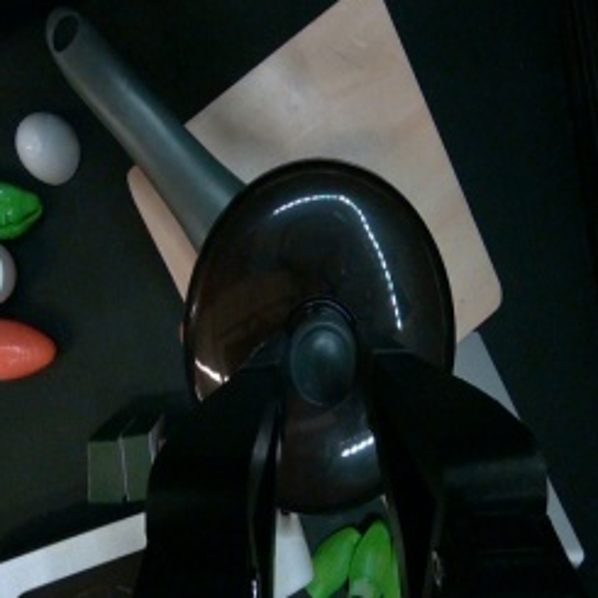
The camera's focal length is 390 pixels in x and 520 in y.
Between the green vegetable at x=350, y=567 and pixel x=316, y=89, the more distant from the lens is the green vegetable at x=350, y=567.
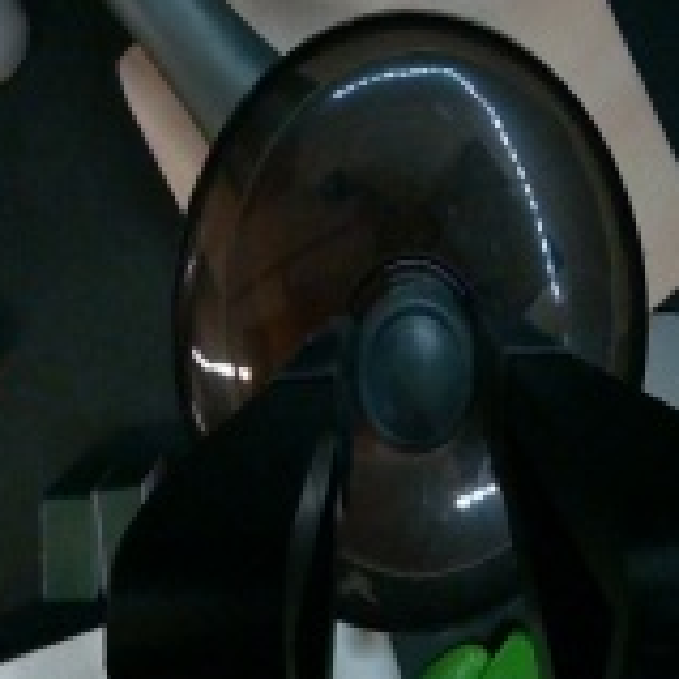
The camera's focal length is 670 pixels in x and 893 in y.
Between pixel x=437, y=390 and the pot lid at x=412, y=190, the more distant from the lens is the pot lid at x=412, y=190.
